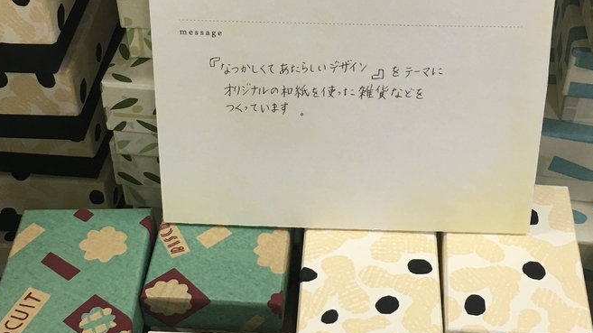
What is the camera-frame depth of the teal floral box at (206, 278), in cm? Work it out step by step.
Edge pixels: (145, 281), (288, 281)
True span parallel to the image plane ≈ 7.6 cm
Apparent span = 288 − 145 = 143 px
Focal length ≈ 910 px
Depth = focal length × true span ÷ apparent span = 910 × 7.6 ÷ 143 = 48.4 cm
